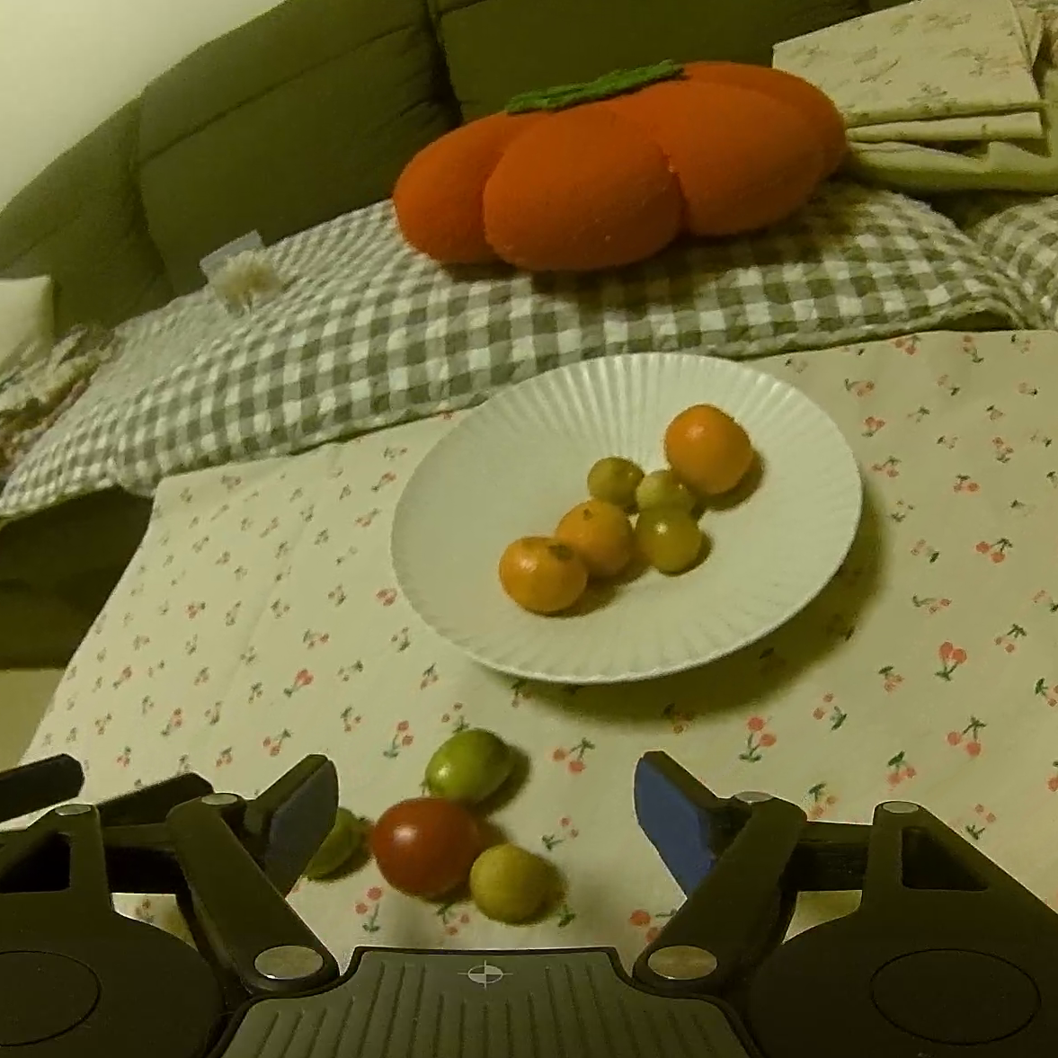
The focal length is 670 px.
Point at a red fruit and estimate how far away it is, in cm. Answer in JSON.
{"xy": [429, 841], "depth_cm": 21.7}
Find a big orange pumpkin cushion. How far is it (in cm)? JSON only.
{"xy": [713, 152], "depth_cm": 32.3}
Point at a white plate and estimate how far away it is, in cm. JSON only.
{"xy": [513, 464], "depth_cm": 34.3}
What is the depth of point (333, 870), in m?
0.256
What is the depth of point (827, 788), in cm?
20.6
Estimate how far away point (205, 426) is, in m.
0.511
